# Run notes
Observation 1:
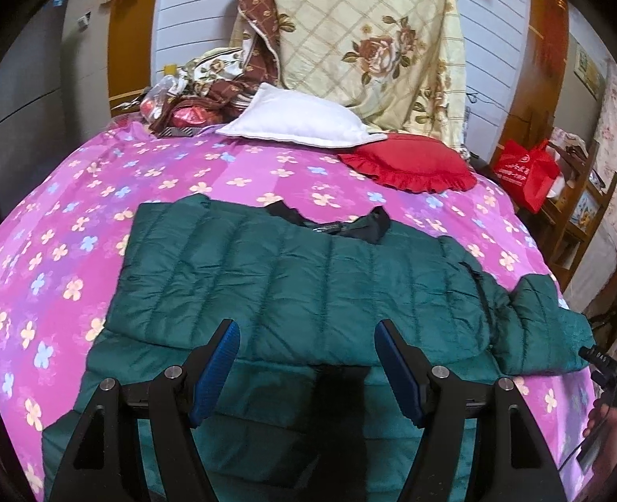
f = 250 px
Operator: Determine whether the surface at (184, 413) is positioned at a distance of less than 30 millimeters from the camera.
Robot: No
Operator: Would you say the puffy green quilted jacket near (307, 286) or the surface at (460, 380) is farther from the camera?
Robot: The puffy green quilted jacket near (307, 286)
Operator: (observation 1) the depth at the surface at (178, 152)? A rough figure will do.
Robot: 521 millimeters
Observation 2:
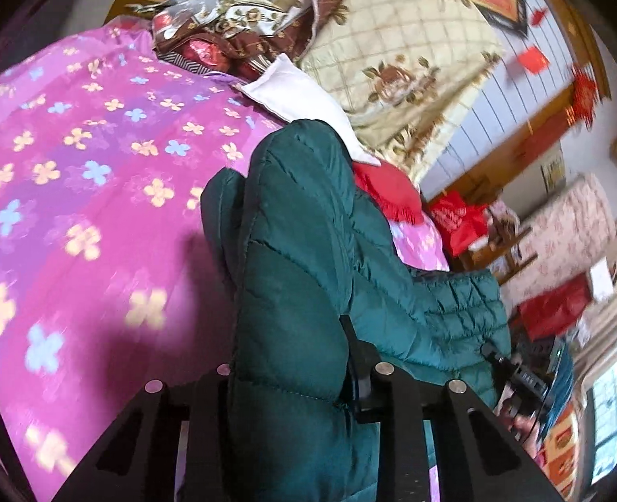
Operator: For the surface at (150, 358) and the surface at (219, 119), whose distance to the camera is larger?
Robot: The surface at (219, 119)
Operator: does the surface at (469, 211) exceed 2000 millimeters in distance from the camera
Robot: No
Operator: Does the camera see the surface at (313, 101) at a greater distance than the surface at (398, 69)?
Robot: No
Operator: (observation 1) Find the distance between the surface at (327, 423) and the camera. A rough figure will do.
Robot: 149 millimeters
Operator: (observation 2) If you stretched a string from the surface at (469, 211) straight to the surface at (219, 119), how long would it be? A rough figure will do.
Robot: 1346 millimeters
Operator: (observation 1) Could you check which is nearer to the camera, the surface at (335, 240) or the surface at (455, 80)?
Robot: The surface at (335, 240)
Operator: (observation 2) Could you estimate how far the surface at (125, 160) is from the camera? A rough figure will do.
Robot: 222 millimeters
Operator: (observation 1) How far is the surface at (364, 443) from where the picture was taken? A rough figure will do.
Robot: 138 millimeters
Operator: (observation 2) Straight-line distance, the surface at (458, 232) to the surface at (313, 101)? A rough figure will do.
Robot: 999 millimeters
